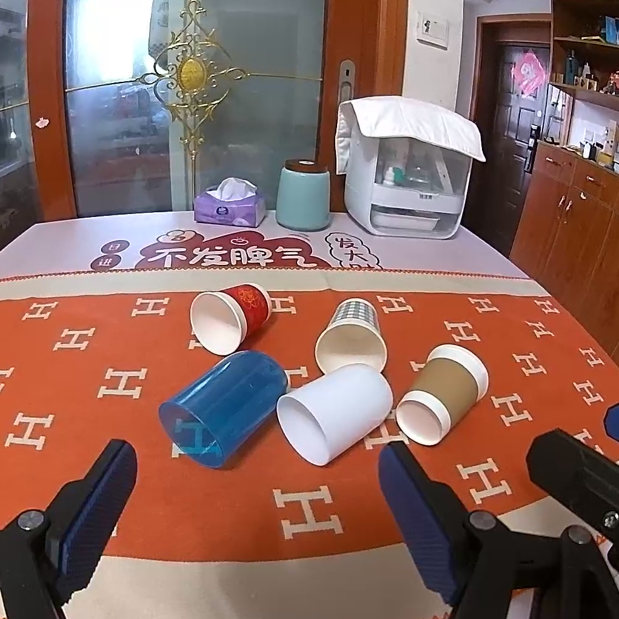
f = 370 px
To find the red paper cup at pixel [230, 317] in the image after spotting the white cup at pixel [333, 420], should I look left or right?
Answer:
Left.
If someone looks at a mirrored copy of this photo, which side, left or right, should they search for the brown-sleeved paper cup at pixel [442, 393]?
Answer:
Left.
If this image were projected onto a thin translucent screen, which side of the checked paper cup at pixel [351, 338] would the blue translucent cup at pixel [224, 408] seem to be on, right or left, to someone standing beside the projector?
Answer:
Left.
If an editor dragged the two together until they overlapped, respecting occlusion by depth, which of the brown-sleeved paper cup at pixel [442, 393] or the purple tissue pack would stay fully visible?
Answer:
The brown-sleeved paper cup.
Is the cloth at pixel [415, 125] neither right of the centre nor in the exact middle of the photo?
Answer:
No.
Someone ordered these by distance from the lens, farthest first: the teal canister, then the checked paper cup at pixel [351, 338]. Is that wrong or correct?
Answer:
Correct.
